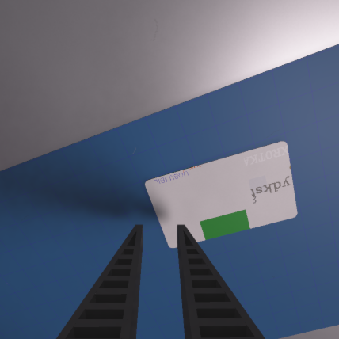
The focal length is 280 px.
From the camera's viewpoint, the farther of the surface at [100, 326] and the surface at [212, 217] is the surface at [212, 217].
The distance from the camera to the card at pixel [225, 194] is 0.17 m.
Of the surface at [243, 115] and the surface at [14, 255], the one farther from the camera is the surface at [14, 255].
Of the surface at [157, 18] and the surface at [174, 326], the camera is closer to the surface at [157, 18].
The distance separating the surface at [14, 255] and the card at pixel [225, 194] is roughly 0.15 m.
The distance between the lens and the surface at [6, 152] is 0.16 m.
